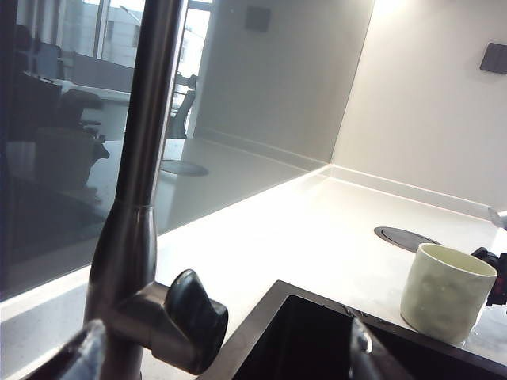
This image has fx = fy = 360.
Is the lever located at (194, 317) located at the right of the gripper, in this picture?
no
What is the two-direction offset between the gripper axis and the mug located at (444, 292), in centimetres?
right: 21.8 centimetres, then down: 22.4 centimetres
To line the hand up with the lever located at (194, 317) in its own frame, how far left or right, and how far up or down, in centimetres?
left: 2.4 centimetres, then down: 6.3 centimetres
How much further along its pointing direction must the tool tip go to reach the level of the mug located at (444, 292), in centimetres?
roughly 24.5 centimetres
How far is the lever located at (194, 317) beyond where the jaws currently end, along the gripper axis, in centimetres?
roughly 6.1 centimetres
